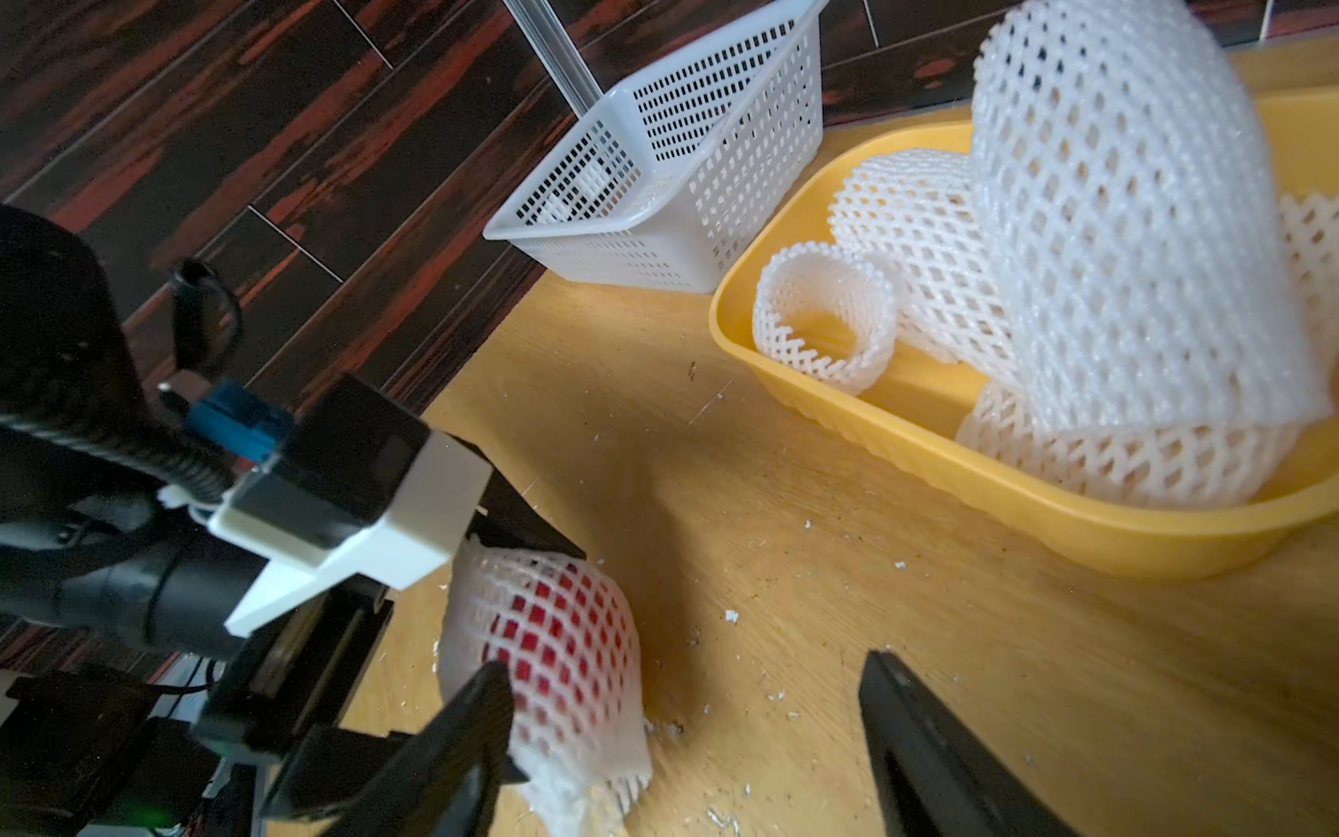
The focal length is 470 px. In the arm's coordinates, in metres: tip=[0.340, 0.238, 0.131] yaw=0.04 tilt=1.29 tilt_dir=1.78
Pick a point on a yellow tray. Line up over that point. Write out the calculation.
Yellow tray: at (895, 425)
Going straight down, the gripper lands at: (852, 783)
Gap right in the image ≈ 0.056 m
Gap up in the image ≈ 0.092 m
Image right, in the arm's axes = (cos(yaw), sin(yaw)) = (cos(0.04), sin(0.04)) = (0.999, 0.040)
Image up, in the arm's axes = (-sin(yaw), cos(yaw)) = (-0.040, 0.999)
Move = gap right · image right + gap up · image up = 0.056 · (0.999, 0.040) + 0.092 · (-0.040, 0.999) = (0.052, 0.094) m
New position = tip + move = (0.340, 0.238) + (0.052, 0.094) = (0.392, 0.332) m
Length of the move = √(0.052² + 0.094²) = 0.107 m
Lined up before the move (within 0.02 m)? 0.107 ≥ 0.02, so no
